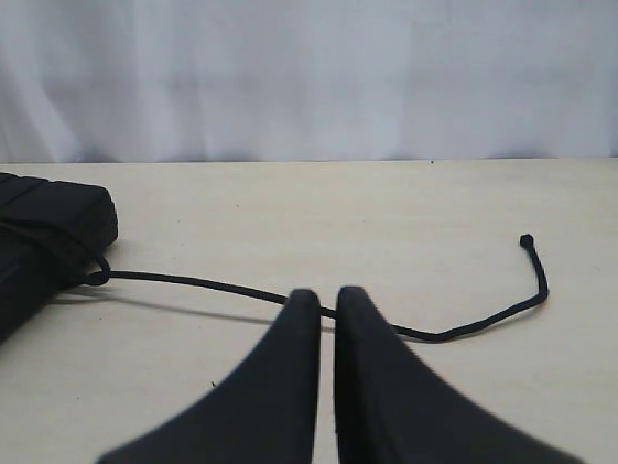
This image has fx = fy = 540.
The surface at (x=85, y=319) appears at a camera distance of 455 mm.
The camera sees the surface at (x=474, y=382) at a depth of 387 mm.
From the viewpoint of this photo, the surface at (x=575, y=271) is 500 mm away.
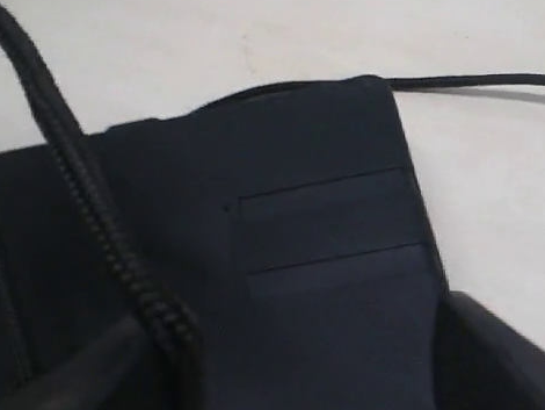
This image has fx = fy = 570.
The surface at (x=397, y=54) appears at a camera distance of 361 mm.
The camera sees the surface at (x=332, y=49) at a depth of 376 mm.
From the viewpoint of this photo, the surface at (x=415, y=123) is 332 mm away.
